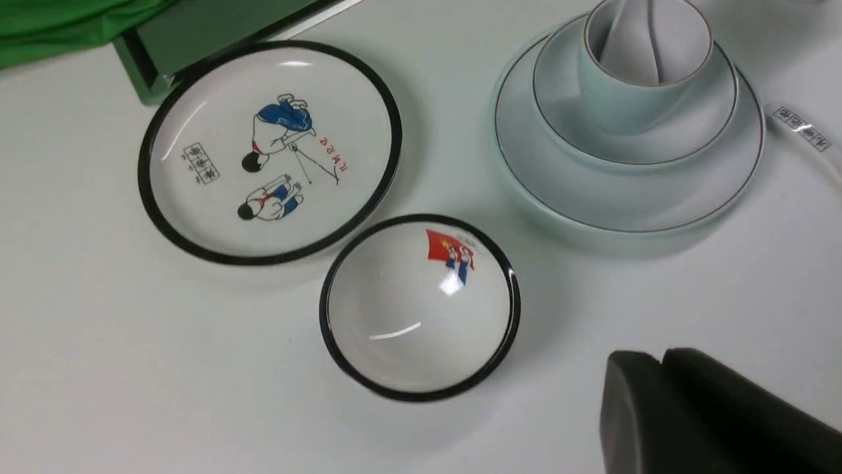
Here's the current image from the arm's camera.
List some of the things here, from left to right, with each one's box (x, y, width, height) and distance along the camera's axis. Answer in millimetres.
- green tray: [114, 0, 226, 105], 494 mm
- white plate: [138, 41, 264, 224], 441 mm
- white plate: [320, 215, 200, 187], 379 mm
- white plate: [493, 37, 272, 196], 396 mm
- white plate: [532, 16, 206, 149], 389 mm
- light green cup: [578, 0, 136, 134], 357 mm
- white spoon: [599, 0, 61, 85], 379 mm
- white spoon: [764, 102, 78, 88], 409 mm

